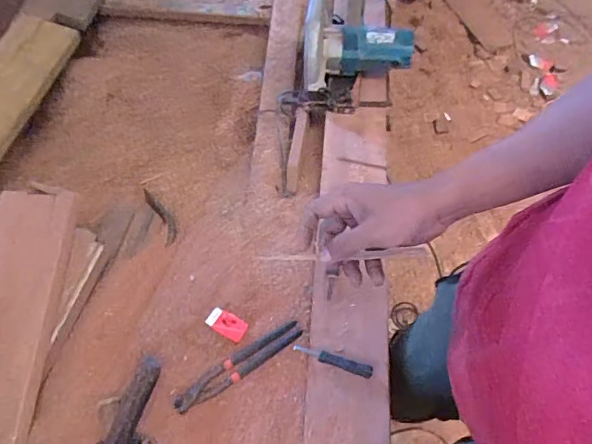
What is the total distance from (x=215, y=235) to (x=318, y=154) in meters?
0.280

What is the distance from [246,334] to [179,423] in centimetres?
17.0

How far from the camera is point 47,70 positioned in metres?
1.191

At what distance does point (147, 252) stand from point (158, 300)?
0.135 meters

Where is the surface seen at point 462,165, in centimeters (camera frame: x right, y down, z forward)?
(15.1, -5.1, 41.0)

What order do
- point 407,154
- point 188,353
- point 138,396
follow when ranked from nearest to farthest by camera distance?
point 138,396 < point 188,353 < point 407,154

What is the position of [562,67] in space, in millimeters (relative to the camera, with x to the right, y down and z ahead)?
(1301, -755, 2200)

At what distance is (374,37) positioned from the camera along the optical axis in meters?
0.956

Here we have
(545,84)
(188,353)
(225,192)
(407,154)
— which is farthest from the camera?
(545,84)

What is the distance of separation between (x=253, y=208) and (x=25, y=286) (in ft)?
1.393

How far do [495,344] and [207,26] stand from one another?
1.233 m

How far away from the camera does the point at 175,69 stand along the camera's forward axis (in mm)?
1318

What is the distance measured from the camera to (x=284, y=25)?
119.7 centimetres

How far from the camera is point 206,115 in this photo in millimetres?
1279

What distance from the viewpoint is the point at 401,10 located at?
225.2 cm

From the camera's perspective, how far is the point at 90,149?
118.0 cm

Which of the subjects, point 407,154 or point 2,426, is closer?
point 2,426

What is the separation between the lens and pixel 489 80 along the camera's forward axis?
2112 mm

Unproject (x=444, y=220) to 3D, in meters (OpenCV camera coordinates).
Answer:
(0.138, -0.002, 0.419)

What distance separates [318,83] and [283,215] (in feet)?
1.028

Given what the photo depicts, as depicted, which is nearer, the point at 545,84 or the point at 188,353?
the point at 188,353

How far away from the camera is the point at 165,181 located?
111.6 cm
